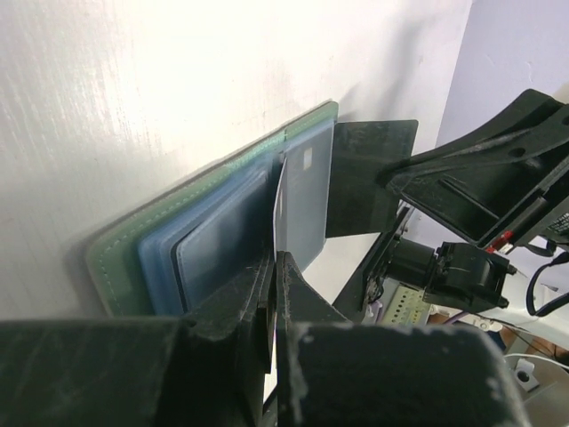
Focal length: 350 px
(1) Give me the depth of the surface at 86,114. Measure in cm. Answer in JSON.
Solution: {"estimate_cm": 8.2}
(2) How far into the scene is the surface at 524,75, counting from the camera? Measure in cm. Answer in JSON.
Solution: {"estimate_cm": 57.0}
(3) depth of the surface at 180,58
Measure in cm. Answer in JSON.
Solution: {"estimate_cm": 10.0}
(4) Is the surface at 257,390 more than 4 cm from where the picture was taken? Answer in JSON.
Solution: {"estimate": true}
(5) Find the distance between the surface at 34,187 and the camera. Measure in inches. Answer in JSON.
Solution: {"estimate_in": 3.0}
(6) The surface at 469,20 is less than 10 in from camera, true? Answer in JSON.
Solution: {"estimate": false}
